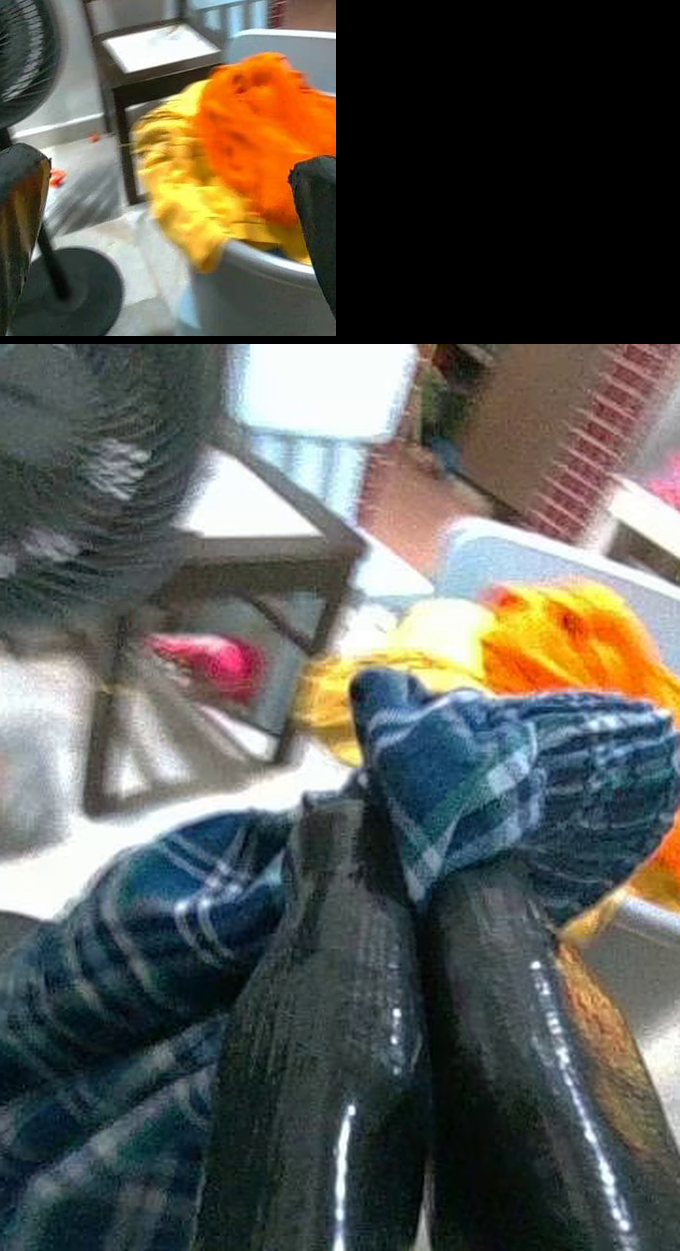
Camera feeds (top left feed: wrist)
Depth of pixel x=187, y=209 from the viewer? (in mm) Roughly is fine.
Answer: In camera coordinates, pixel x=187, y=209 has a depth of 381 millimeters.
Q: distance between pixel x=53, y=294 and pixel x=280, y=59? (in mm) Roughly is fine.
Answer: Measured in 3D, the distance from pixel x=53, y=294 to pixel x=280, y=59 is 805 millimeters.
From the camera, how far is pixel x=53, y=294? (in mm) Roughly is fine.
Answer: The camera sees pixel x=53, y=294 at a depth of 963 millimeters.
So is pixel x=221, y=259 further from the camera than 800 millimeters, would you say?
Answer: No.
